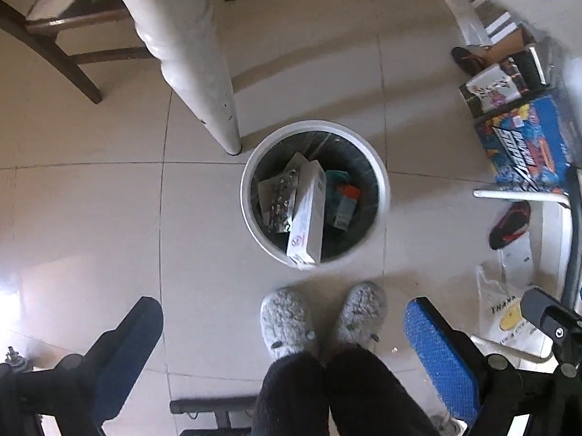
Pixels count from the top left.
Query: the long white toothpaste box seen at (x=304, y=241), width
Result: 0.049 m
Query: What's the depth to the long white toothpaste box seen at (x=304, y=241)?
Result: 0.421 m
